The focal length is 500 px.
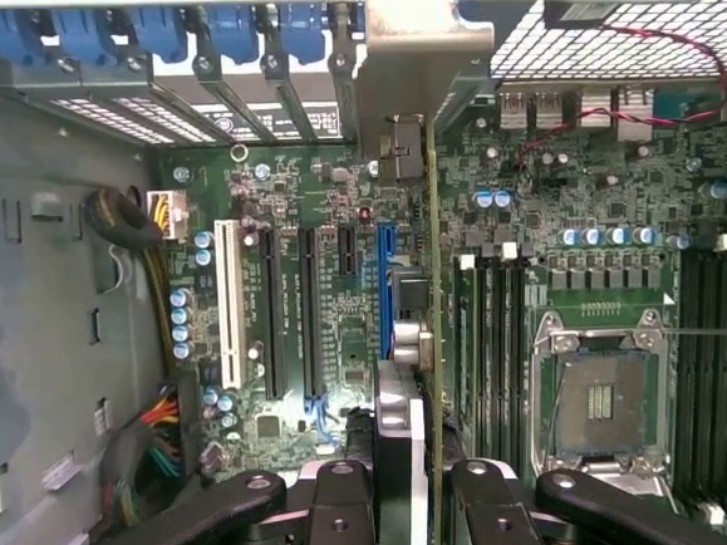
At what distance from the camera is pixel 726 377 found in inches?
10.35

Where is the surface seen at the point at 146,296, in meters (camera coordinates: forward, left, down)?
(0.251, 0.109, 0.012)

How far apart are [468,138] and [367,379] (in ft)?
0.452

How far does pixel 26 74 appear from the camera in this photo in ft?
0.483

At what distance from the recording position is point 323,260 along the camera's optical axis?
0.261 metres

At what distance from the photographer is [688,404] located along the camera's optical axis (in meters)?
0.265

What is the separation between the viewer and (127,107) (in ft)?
0.571

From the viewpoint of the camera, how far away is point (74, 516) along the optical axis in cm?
18.5

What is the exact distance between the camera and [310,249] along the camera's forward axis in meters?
0.254

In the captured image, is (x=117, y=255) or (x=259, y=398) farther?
(x=259, y=398)

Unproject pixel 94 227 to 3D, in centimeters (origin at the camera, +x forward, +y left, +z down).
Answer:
(19.6, 10.6, -1.8)

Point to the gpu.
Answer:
(432,345)

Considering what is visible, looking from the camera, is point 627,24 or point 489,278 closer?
point 627,24

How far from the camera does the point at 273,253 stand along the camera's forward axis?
25.3 centimetres

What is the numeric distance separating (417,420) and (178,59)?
12.1 centimetres

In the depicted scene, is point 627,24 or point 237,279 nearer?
point 627,24

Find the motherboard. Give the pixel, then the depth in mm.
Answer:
[314, 295], 259 mm

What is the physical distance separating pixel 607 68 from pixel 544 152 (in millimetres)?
57
